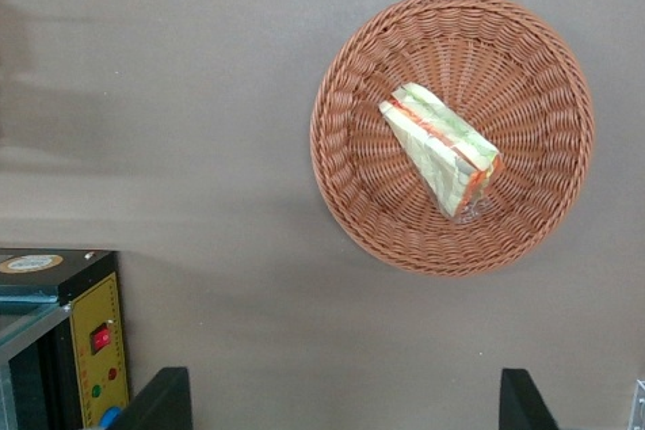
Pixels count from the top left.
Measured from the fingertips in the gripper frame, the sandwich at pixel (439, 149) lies 6 centimeters to the right, 5 centimeters up and 34 centimeters forward.
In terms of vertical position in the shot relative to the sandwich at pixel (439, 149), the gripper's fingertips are further down.
